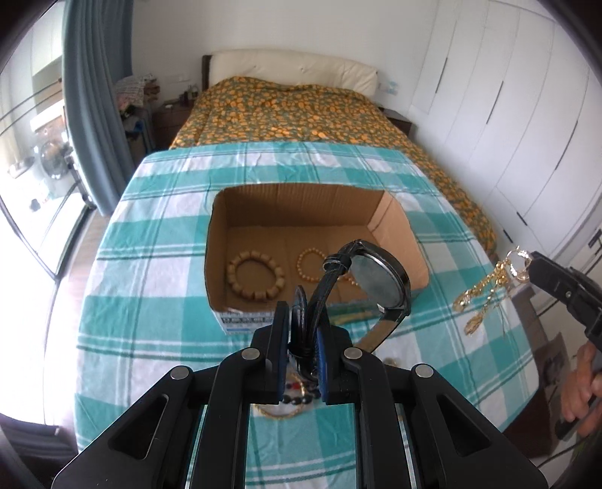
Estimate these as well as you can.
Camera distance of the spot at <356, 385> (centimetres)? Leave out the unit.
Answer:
6.7
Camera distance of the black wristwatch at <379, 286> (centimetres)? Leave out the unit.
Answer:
11.5
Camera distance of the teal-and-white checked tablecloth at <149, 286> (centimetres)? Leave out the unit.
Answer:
31.3
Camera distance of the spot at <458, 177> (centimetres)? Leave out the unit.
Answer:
182.0
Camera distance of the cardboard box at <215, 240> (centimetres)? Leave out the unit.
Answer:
30.9
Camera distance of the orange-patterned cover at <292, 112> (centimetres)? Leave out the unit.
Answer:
160.8
